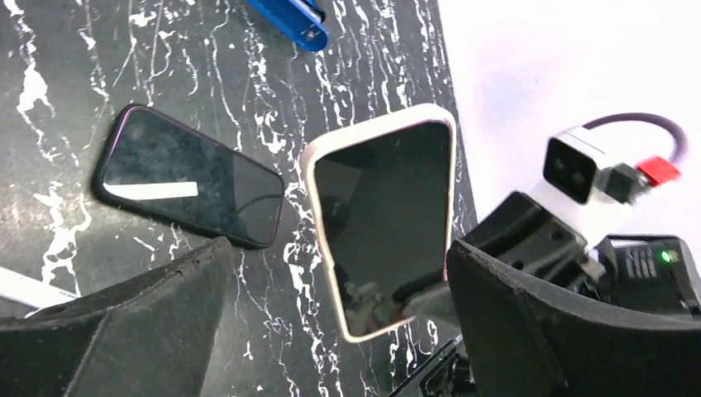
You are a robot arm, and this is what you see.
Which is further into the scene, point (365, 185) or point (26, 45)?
point (26, 45)
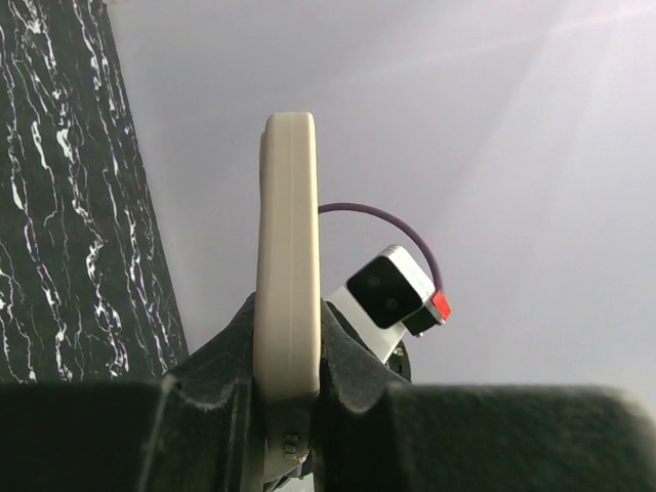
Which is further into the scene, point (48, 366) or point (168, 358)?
point (168, 358)
